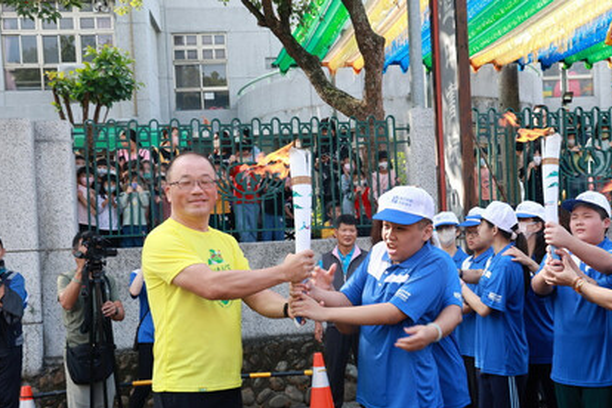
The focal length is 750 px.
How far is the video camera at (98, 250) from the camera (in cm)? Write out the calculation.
Opposite edges: (73, 253), (118, 253)
Actual size ≈ 34.6 cm
Size in pixels = 118 - 73 = 45 px
Depth = focal length × actual size / size in pixels = 750 × 34.6 / 45 = 576.7 cm
